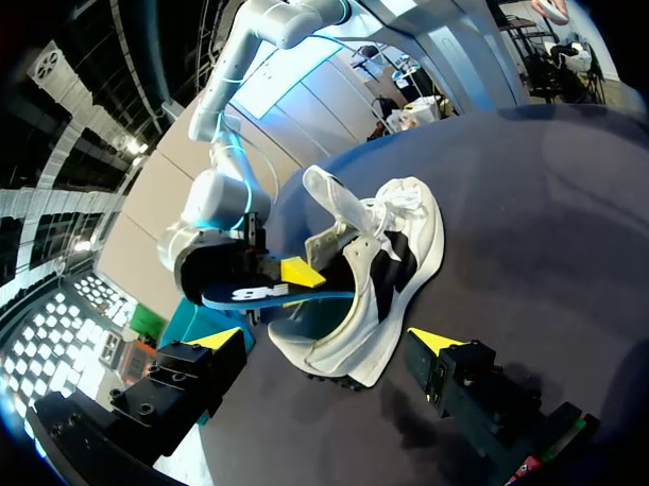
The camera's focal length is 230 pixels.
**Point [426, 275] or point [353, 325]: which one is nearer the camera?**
In the depth comparison of point [426, 275] and point [353, 325], the closer one is point [353, 325].

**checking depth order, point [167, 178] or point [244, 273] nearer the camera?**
Between point [167, 178] and point [244, 273], the one more in the foreground is point [244, 273].

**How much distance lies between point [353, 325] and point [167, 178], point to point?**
Taking depth into account, point [353, 325] and point [167, 178] are 240.3 cm apart.

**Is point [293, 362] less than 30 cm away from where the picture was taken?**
Yes.

